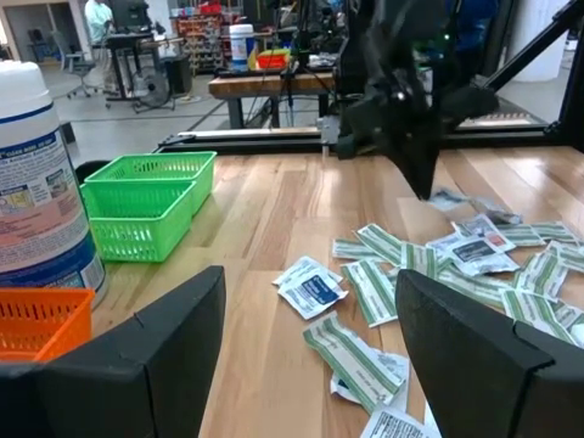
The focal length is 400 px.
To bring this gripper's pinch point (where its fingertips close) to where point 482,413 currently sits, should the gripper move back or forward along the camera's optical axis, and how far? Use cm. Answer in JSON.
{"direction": "back", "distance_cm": 3.8}

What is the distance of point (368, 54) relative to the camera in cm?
46.5

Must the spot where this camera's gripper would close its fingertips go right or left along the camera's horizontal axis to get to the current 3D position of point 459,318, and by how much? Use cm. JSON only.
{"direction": "right", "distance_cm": 2.5}

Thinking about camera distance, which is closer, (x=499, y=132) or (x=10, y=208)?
(x=10, y=208)

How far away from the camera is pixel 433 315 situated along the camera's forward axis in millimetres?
86

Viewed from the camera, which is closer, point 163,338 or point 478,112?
point 163,338

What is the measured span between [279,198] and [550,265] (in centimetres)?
33.5

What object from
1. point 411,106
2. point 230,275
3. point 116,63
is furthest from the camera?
point 116,63

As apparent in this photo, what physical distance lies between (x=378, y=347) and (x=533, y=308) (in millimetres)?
140

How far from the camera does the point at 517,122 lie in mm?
792

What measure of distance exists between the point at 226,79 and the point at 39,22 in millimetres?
3903

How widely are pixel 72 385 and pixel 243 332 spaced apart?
0.301 metres

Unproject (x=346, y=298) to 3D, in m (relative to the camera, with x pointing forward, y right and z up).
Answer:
(0.362, 0.049, -0.073)

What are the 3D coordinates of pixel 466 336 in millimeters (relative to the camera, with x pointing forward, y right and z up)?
(75, 33, -22)

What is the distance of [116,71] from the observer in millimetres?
4459

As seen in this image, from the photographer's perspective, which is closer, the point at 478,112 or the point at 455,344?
the point at 455,344

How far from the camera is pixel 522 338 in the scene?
0.068 meters

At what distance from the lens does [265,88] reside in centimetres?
188.4

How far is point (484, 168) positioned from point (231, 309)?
0.484 metres

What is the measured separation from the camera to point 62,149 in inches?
12.48

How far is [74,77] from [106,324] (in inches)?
210.42

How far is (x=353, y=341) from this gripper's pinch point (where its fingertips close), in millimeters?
217

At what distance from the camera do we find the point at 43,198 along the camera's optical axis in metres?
0.299

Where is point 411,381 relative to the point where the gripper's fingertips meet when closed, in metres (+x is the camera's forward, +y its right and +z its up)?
(0.167, 0.077, -0.094)

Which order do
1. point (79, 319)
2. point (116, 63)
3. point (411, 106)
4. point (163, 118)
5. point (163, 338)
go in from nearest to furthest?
point (163, 338)
point (79, 319)
point (411, 106)
point (163, 118)
point (116, 63)

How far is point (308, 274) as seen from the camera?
1.285ft

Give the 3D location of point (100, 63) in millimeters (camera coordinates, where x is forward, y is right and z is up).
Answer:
(4595, -2266, 1832)
